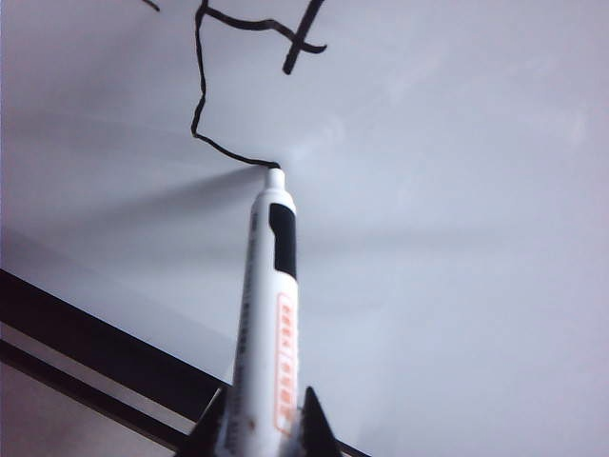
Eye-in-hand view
Q: depth from camera for the point at column 320, row 131
A: 14.3 cm
Q: Please report the distance between the lens and the white marker pen at column 272, row 314.
A: 10.6 cm
Q: I'm wondering how far the point at column 255, row 190 is from the white marker pen at column 272, row 314.
A: 8.5 cm
Q: Please give distance of the point at column 410, row 244 from the point at column 121, row 160.
A: 13.5 cm
Q: For this image, determine the depth of the point at column 136, row 152.
A: 19.1 cm
Q: Say which is nearer to the lens: the point at column 372, row 273 or the point at column 497, row 405.
A: the point at column 372, row 273
Q: Estimate, in the real 3D scene, the distance from the point at column 372, row 273 to the point at column 497, row 405.
A: 10.6 cm
Q: what's the real distance the point at column 136, row 152 to the point at column 320, row 131
A: 9.3 cm
